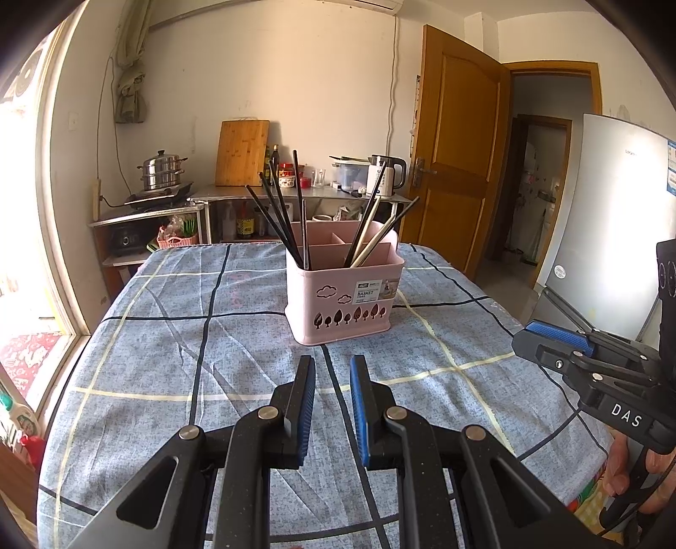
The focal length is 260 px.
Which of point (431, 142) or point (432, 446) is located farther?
point (431, 142)

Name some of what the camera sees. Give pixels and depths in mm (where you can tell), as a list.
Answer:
- blue checked tablecloth [169, 338]: 313 mm
- fridge [613, 224]
- wooden door [456, 148]: 1327 mm
- pink utensil basket [342, 304]: 337 mm
- steamer pot [163, 171]: 1061 mm
- table stand metal shelves [296, 199]

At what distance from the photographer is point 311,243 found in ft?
1.21

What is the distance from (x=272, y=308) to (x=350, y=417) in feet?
0.73

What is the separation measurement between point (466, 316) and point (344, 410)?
30.0 cm

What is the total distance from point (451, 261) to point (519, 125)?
2266 mm

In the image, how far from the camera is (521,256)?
3030 mm

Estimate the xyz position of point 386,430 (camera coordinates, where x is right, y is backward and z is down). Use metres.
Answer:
(0.016, -0.074, 0.043)

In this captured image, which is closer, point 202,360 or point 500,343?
point 202,360

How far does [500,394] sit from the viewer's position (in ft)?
0.91

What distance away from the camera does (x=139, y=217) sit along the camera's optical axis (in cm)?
100.4

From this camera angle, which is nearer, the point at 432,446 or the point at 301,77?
the point at 432,446

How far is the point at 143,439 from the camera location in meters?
0.18

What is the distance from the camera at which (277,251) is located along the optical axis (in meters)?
0.60

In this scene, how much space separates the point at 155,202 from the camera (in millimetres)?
1031

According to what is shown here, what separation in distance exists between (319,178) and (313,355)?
1.47 meters

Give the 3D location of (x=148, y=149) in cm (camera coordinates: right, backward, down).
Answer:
(-123.1, -117.4, -96.7)

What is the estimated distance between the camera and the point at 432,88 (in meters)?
1.09
